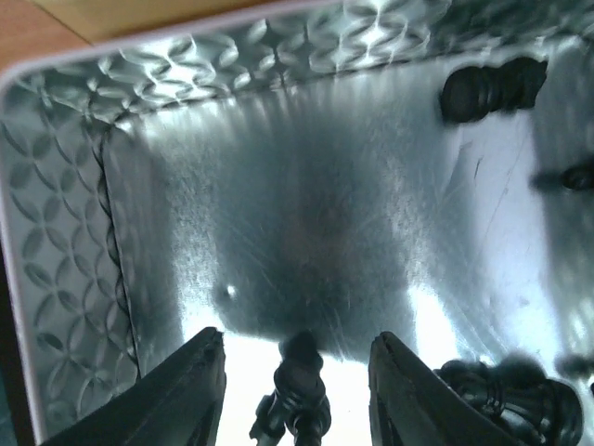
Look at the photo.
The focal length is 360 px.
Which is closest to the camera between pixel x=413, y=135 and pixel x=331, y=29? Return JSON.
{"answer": "pixel x=331, y=29"}
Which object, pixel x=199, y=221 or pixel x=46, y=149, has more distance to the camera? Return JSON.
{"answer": "pixel x=199, y=221"}
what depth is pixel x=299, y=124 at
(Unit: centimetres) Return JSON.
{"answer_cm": 12.4}
